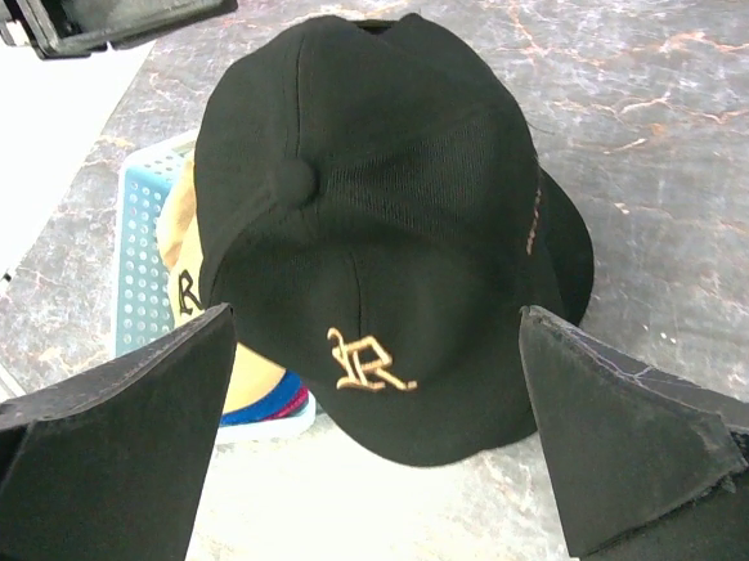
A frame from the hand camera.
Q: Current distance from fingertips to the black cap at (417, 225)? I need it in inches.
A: 1.9
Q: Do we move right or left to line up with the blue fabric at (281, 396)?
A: left
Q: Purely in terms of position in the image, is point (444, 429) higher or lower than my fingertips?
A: lower
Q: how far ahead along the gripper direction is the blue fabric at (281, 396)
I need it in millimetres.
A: 107
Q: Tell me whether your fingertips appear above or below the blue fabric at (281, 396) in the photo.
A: above
